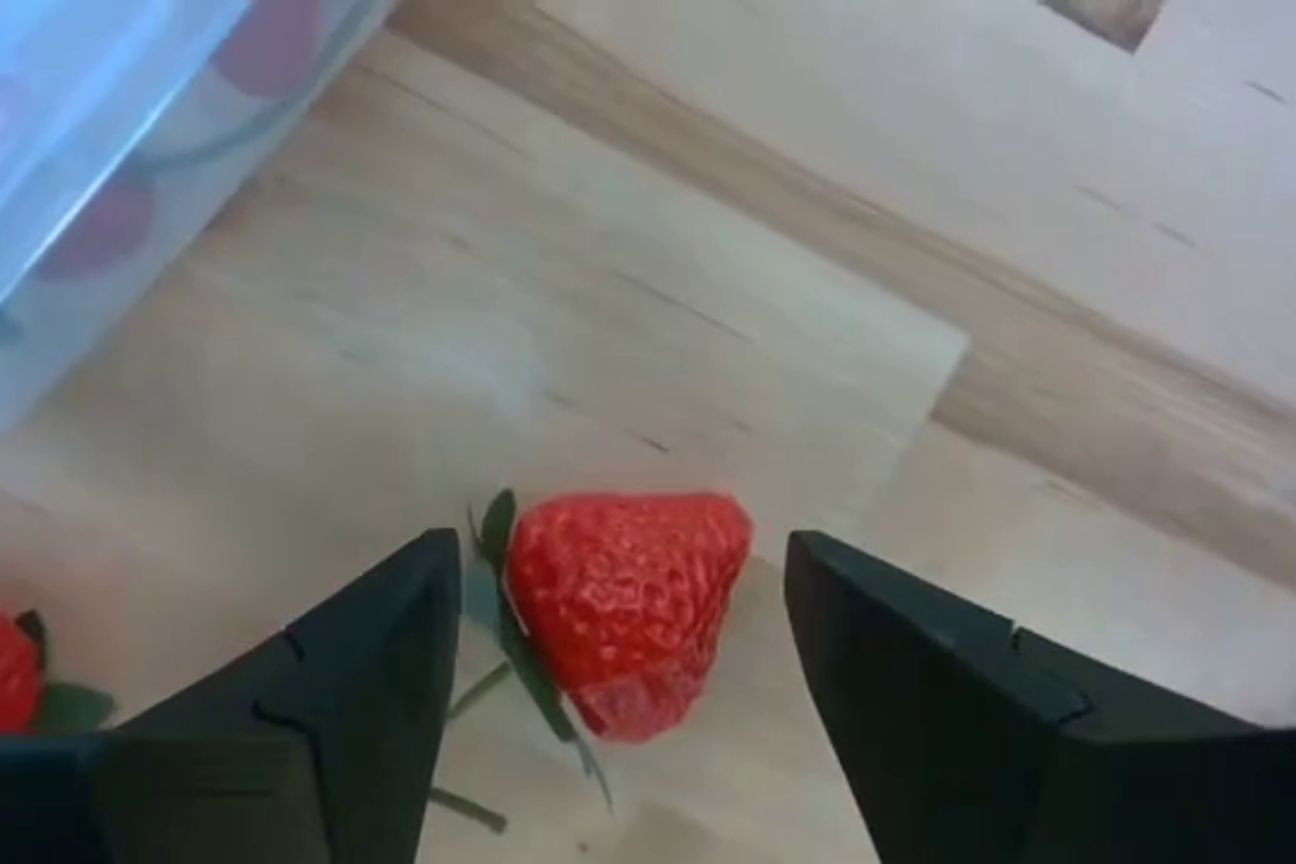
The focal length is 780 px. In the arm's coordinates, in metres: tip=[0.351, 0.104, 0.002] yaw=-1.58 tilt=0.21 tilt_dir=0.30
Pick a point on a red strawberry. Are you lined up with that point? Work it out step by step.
Red strawberry: pixel (625, 567)
Where the gripper would land: (645, 564)
Error right in the image ~ -0.003 m
Error up in the image ~ 0.001 m
Image right, in the arm's axes = (cos(yaw), sin(yaw)) = (cos(-1.58), sin(-1.58)) = (-0.009, -1.000)
Image up, in the arm's axes = (-sin(yaw), cos(yaw)) = (1.000, -0.009)
Move = error right * image right + error up * image up = -0.003 * (-0.009, -1.000) + 0.001 * (1.000, -0.009) = (0.001, 0.003) m
Goal = tip + move = (0.351, 0.104) + (0.001, 0.003) = (0.352, 0.107) m
Length of the move = sqrt(0.001**2 + 0.003**2) = 0.003 m
Lined up (within 0.02 m)? 0.003 < 0.02, so yes
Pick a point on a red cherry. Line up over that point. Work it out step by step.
Red cherry: pixel (267, 56)
Where the gripper would land: (645, 564)
Error right in the image ~ -0.054 m
Error up in the image ~ 0.071 m
Image right, in the arm's axes = (cos(yaw), sin(yaw)) = (cos(-1.58), sin(-1.58)) = (-0.009, -1.000)
Image up, in the arm's axes = (-sin(yaw), cos(yaw)) = (1.000, -0.009)
Move = error right * image right + error up * image up = -0.054 * (-0.009, -1.000) + 0.071 * (1.000, -0.009) = (0.071, 0.053) m
Goal = tip + move = (0.351, 0.104) + (0.071, 0.053) = (0.422, 0.157) m
Length of the move = sqrt(0.071**2 + 0.053**2) = 0.089 m
Lined up already (within 0.02 m)? 0.089 >= 0.02, so no
